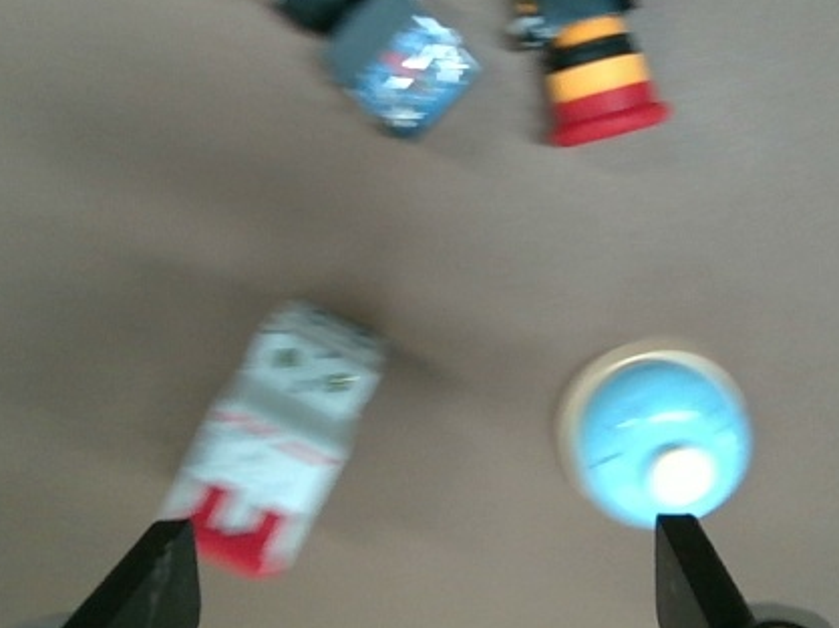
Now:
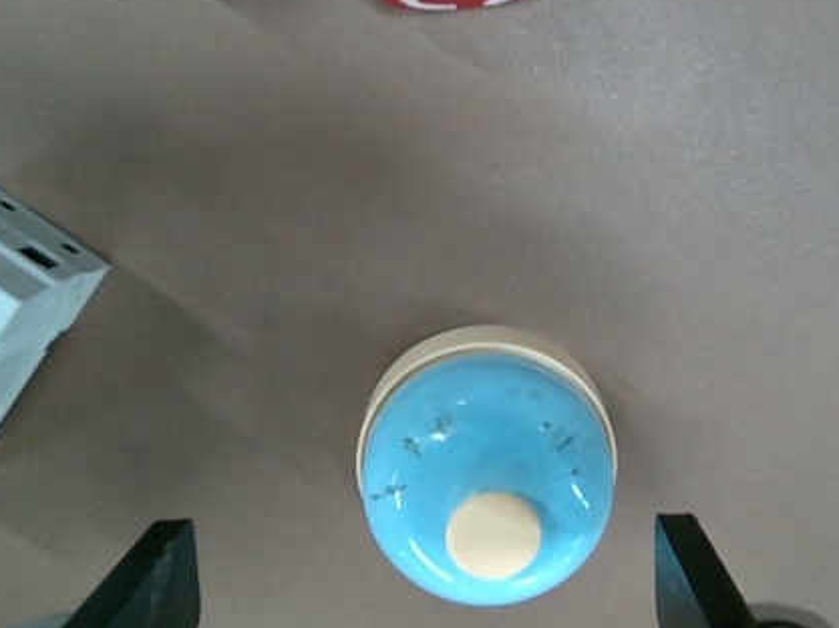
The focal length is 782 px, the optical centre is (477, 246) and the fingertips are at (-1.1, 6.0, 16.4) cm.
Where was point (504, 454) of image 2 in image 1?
[676, 424]
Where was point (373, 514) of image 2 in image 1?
[591, 477]
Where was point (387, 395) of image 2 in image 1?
[585, 399]
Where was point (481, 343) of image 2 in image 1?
[642, 354]
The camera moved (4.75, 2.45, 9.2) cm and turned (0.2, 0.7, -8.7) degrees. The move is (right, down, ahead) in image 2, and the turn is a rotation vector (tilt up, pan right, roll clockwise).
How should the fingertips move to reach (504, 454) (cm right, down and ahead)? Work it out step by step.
Same point in image 1: (676, 424)
Lens distortion: small
Without the rotation = (676, 424) rotated by (-0.2, -0.7, 8.7) degrees = (637, 454)
Parallax in x = 637 - 504 = 133 px
Pixels from centre = 637 - 477 = 160 px
Depth = (focal length × move right - pixels from centre × move ahead) / parallax = (782 × 4.75 - 160 × 9.2) / 133 = (3714.5 - 1472) / 133 = 2242.5 / 133 = 16.9 cm
Right of the camera = (x - centre x) × depth / focal length = (504 - 477) × 16.9 / 782 = 0.6 cm
Down from the camera = (y - centre y) × depth / focal length = (454 - 246) × 16.9 / 782 = 4.5 cm
Offset = (right, down, depth) - fingertips = (0.6, 4.5, 16.9) - (-1.1, 6.0, 16.4) = (1.7, -1.5, 0.5) cm
Between the fingers? maybe
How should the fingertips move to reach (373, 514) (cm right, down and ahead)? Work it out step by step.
Same point in image 1: (591, 477)
Lens distortion: small
Without the rotation = (591, 477) rotated by (-0.2, -0.7, 8.7) degrees = (545, 493)
Parallax in x = 545 - 373 = 172 px
Pixels from centre = 545 - 477 = 68 px
Depth = (focal length × move right - pixels from centre × move ahead) / parallax = (782 × 4.75 - 68 × 9.2) / 172 = (3714.5 - 625.6) / 172 = 3088.9 / 172 = 18.0 cm
Right of the camera = (x - centre x) × depth / focal length = (373 - 477) × 18.0 / 782 = -2.4 cm
Down from the camera = (y - centre y) × depth / focal length = (514 - 246) × 18.0 / 782 = 6.2 cm
Offset = (right, down, depth) - fingertips = (-2.4, 6.2, 18.0) - (-1.1, 6.0, 16.4) = (-1.3, 0.2, 1.6) cm
Between the fingers? no
